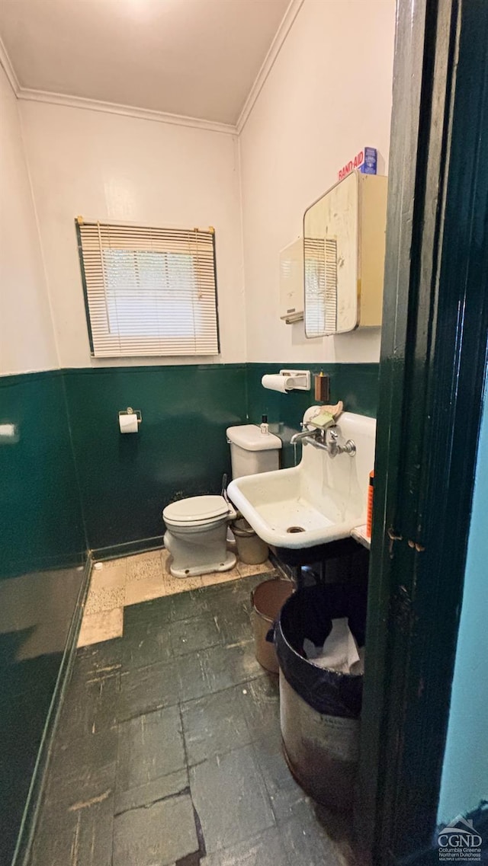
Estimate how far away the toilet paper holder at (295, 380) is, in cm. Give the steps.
Edge pixels: (279, 373), (311, 374)
Actual size ~ 14.7 cm
Size in the image = sqrt((311 - 279)**2 + (374 - 373)**2) = 32 px
Focal length ~ 330 px
Depth = focal length * actual size / size in the image = 330 * 14.7 / 32 = 151.6 cm
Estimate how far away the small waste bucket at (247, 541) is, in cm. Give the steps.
Edge pixels: (231, 522), (266, 561)
Actual size ~ 32.1 cm
Size in the image = sqrt((266 - 231)**2 + (561 - 522)**2) = 52 px
Depth = focal length * actual size / size in the image = 330 * 32.1 / 52 = 203.7 cm
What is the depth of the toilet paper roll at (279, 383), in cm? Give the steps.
Edge pixels: (261, 378), (292, 387)
Actual size ~ 16.0 cm
Size in the image = sqrt((292 - 261)**2 + (387 - 378)**2) = 32 px
Depth = focal length * actual size / size in the image = 330 * 16.0 / 32 = 165.0 cm
